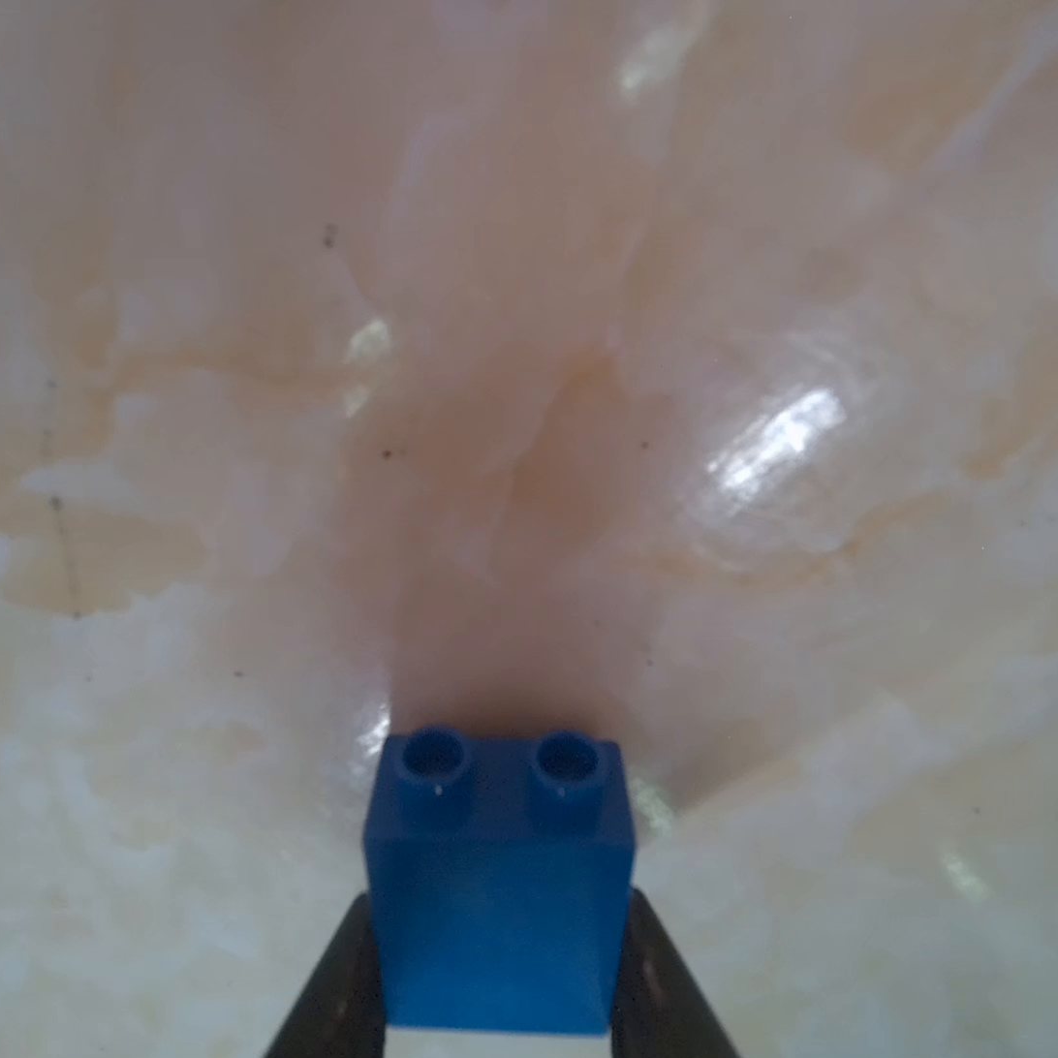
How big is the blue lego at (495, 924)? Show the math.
Real size ≈ 3.8 cm
Edge pixels: (492, 1030), (503, 739)
Size in the image = √((503 - 492)² + (1030 - 739)²) = 291 px
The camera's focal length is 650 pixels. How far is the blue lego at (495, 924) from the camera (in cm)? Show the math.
Distance = focal length × real size / size in the image = 650 × 3.8 / 291 = 8.5 cm
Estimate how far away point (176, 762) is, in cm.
9.9
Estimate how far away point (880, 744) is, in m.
0.090
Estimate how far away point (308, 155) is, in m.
0.062
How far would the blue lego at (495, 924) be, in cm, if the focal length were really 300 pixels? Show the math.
Distance = focal length × real size / size in the image = 300 × 3.8 / 291 = 3.9 cm
